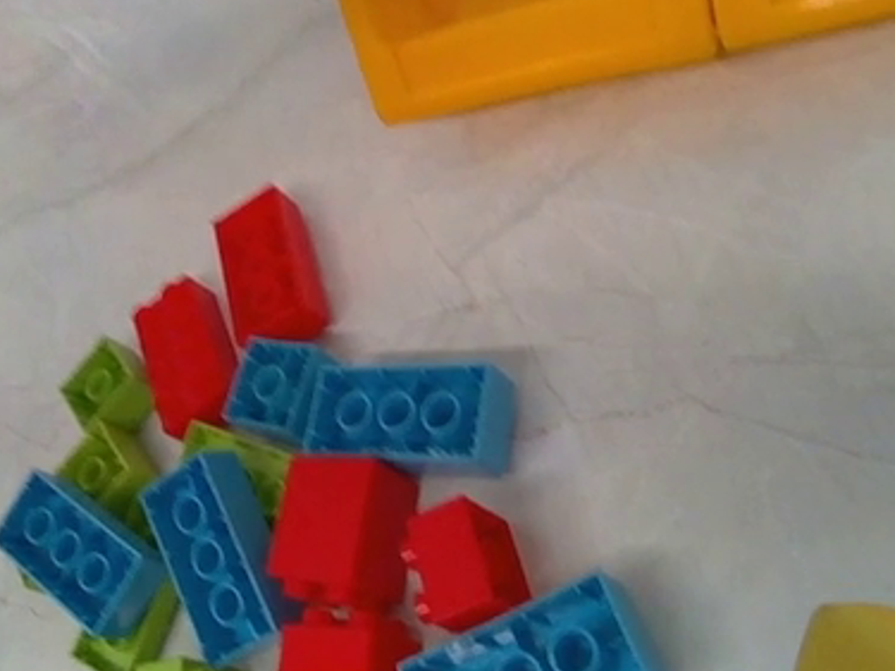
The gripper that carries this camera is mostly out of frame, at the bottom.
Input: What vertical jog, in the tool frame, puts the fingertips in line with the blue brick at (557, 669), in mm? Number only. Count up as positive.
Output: -115
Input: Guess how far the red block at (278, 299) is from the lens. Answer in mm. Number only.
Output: 350
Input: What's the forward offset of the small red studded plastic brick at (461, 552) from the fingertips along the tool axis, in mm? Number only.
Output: 131
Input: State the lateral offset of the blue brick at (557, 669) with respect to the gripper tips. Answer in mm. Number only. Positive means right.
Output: +60
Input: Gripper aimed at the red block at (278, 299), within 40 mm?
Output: No.
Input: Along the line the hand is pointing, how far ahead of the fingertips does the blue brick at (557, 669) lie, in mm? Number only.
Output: 104
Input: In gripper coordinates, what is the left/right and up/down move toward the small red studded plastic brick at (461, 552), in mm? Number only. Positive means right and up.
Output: [+39, -101]
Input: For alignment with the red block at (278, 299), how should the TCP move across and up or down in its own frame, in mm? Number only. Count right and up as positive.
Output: [-15, -80]
